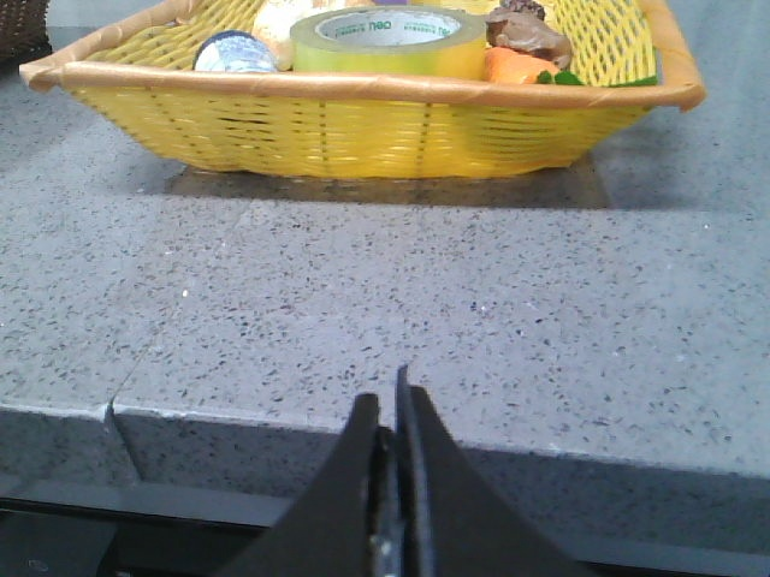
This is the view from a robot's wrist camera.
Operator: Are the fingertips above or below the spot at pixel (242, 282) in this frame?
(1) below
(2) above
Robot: (1) below
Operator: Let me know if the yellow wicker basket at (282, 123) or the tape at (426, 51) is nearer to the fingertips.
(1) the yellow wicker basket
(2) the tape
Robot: (1) the yellow wicker basket
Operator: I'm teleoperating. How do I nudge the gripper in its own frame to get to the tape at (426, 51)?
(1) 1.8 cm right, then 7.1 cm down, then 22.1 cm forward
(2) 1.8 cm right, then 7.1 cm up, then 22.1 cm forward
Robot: (2) 1.8 cm right, then 7.1 cm up, then 22.1 cm forward
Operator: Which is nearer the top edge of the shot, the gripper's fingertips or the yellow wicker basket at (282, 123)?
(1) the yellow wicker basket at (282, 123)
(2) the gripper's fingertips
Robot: (1) the yellow wicker basket at (282, 123)
